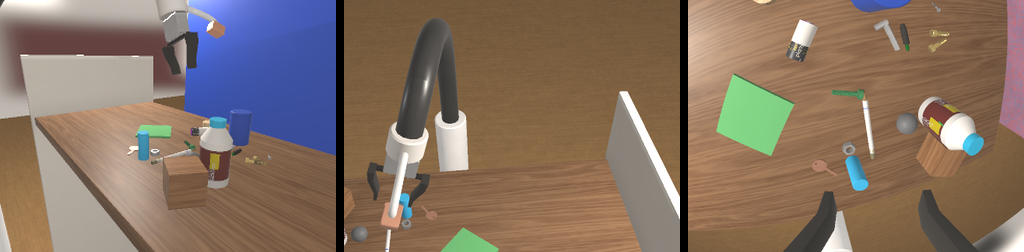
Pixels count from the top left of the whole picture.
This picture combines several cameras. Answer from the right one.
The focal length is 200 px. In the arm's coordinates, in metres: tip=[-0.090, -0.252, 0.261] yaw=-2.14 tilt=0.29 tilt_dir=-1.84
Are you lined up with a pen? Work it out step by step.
Pen: pixel (869, 126)
Going straight down, the gripper lands at: (838, 102)
Error right in the image ≈ 0.044 m
Error up in the image ≈ -0.044 m
Image right, in the arm's axes = (cos(yaw), sin(yaw)) = (cos(-2.14), sin(-2.14)) = (-0.539, -0.842)
Image up, in the arm's axes = (-sin(yaw), cos(yaw)) = (0.842, -0.539)
Move = error right * image right + error up * image up = 0.044 * (-0.539, -0.842) + (-0.044) * (0.842, -0.539) = (-0.061, -0.013) m
New position = tip + move = (-0.090, -0.252) + (-0.061, -0.013) = (-0.151, -0.265) m
Distance to move = sqrt((-0.061)^2 + (-0.013)^2) = 0.062 m
Lined up (within 0.02 m)? 0.062 >= 0.02, so no
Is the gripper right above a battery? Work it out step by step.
Battery: pixel (801, 40)
Going straight down, the gripper lands at: (838, 102)
Error right in the image ≈ -0.045 m
Error up in the image ≈ 0.097 m
Image right, in the arm's axes = (cos(yaw), sin(yaw)) = (cos(-2.14), sin(-2.14)) = (-0.539, -0.842)
Image up, in the arm's axes = (-sin(yaw), cos(yaw)) = (0.842, -0.539)
Move = error right * image right + error up * image up = -0.045 * (-0.539, -0.842) + 0.097 * (0.842, -0.539) = (0.106, -0.014) m
New position = tip + move = (-0.090, -0.252) + (0.106, -0.014) = (0.016, -0.266) m
Distance to move = sqrt(0.106^2 + (-0.014)^2) = 0.107 m
Lined up (within 0.02 m)? 0.107 >= 0.02, so no
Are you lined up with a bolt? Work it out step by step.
Bolt: pixel (849, 93)
Going straight down, the gripper lands at: (838, 102)
Error right in the image ≈ 0.016 m
Error up in the image ≈ 0.015 m
Image right, in the arm's axes = (cos(yaw), sin(yaw)) = (cos(-2.14), sin(-2.14)) = (-0.539, -0.842)
Image up, in the arm's axes = (-sin(yaw), cos(yaw)) = (0.842, -0.539)
Move = error right * image right + error up * image up = 0.016 * (-0.539, -0.842) + 0.015 * (0.842, -0.539) = (0.004, -0.022) m
New position = tip + move = (-0.090, -0.252) + (0.004, -0.022) = (-0.086, -0.274) m
Distance to move = sqrt(0.004^2 + (-0.022)^2) = 0.022 m
Lined up (within 0.02 m)? 0.022 >= 0.02, so no
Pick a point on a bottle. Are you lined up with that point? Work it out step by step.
Bottle: pixel (950, 125)
Going straight down, the gripper lands at: (838, 102)
Error right in the image ≈ 0.143 m
Error up in the image ≈ -0.020 m
Image right, in the arm's axes = (cos(yaw), sin(yaw)) = (cos(-2.14), sin(-2.14)) = (-0.539, -0.842)
Image up, in the arm's axes = (-sin(yaw), cos(yaw)) = (0.842, -0.539)
Move = error right * image right + error up * image up = 0.143 * (-0.539, -0.842) + (-0.020) * (0.842, -0.539) = (-0.094, -0.110) m
New position = tip + move = (-0.090, -0.252) + (-0.094, -0.110) = (-0.184, -0.362) m
Distance to move = sqrt((-0.094)^2 + (-0.110)^2) = 0.145 m
Lined up (within 0.02 m)? 0.145 >= 0.02, so no
